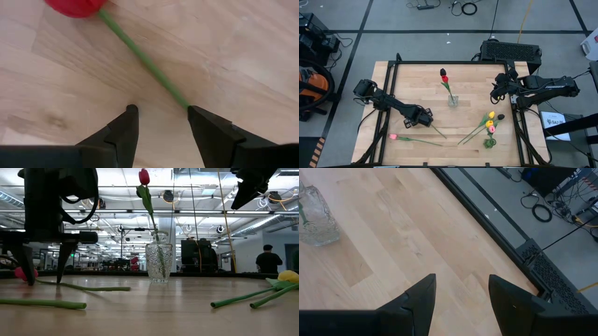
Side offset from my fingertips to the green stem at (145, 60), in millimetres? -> left 14
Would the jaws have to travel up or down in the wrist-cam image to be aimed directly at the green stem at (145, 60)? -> up
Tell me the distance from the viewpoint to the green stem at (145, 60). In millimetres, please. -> 107
